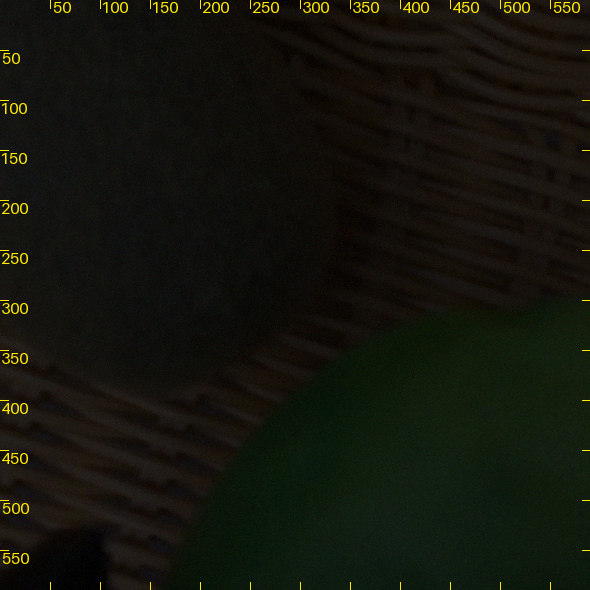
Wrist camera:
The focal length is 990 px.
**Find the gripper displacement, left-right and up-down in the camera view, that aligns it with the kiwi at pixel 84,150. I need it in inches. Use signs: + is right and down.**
-1.7, -1.8

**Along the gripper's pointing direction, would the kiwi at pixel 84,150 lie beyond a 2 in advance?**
No.

